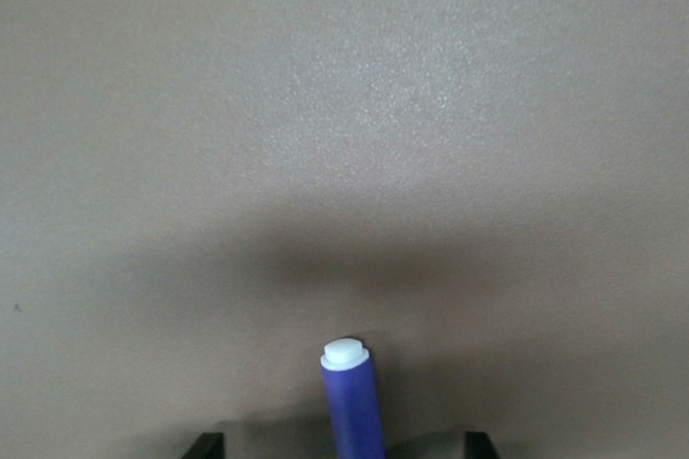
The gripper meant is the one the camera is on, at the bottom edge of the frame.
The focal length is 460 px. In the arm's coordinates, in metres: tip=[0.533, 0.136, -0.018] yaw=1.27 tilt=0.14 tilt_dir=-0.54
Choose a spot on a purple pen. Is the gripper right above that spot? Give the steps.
Purple pen: at (359, 452)
Where the gripper would land: (344, 447)
Error right in the picture ≈ 0.007 m
Error up in the picture ≈ 0.013 m
Picture right, in the arm's axes = (cos(yaw), sin(yaw)) = (cos(1.27), sin(1.27)) = (0.296, 0.955)
Picture up, in the arm's axes = (-sin(yaw), cos(yaw)) = (-0.955, 0.296)
Move = error right × picture right + error up × picture up = 0.007 × (0.296, 0.955) + 0.013 × (-0.955, 0.296) = (-0.010, 0.011) m
Target = tip + move = (0.533, 0.136) + (-0.010, 0.011) = (0.523, 0.147) m
Length of the move = √((-0.010)² + 0.011²) = 0.015 m
Lined up (within 0.02 m)? 0.015 < 0.02, so yes
